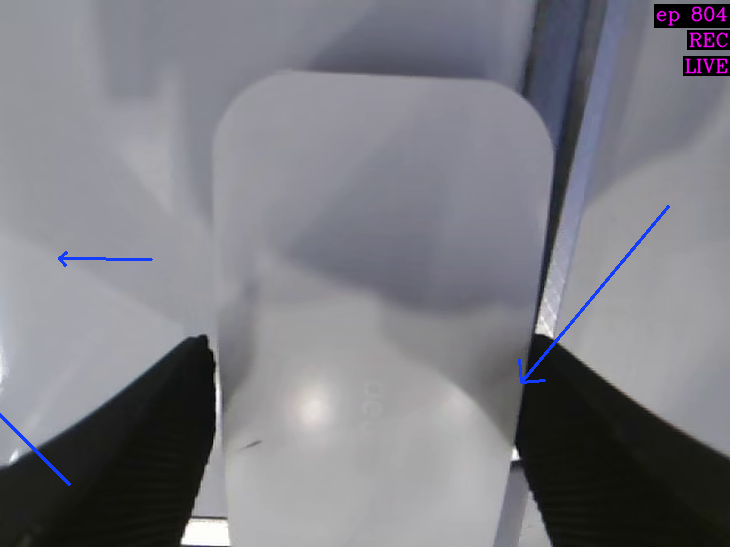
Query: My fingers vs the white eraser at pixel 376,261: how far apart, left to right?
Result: Right by 3 mm
